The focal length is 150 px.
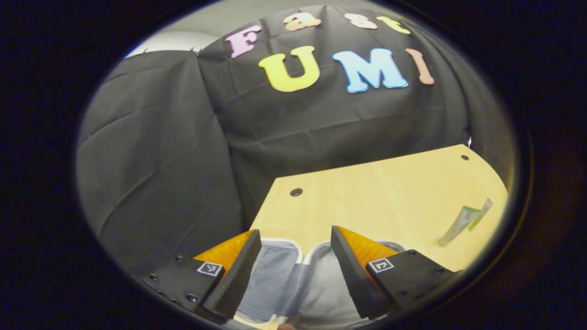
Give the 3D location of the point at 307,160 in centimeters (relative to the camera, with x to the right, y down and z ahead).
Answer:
(9.1, -4.6, 97.2)

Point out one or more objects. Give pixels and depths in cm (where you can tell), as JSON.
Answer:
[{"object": "pale tube", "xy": [461, 222]}, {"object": "wooden table", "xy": [390, 192], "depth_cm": 43.7}, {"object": "grey suitcase", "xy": [293, 284]}]

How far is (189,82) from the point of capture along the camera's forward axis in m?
0.690

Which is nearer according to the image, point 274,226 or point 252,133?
point 274,226

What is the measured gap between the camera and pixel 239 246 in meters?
0.104

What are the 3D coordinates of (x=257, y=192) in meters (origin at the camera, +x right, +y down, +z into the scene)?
(-0.321, 0.261, 1.232)

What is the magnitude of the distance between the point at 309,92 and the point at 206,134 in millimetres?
789

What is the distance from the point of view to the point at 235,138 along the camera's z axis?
1069mm

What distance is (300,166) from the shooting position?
3.287ft

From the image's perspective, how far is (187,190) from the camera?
682mm

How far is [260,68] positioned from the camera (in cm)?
76.0

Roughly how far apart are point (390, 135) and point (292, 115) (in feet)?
2.119

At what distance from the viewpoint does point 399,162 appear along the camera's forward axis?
55.9 centimetres

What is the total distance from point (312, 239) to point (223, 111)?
1.132 metres

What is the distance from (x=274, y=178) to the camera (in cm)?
110.6

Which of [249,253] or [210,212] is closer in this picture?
[249,253]

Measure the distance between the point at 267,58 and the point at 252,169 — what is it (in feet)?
3.201

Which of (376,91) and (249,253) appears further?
(376,91)
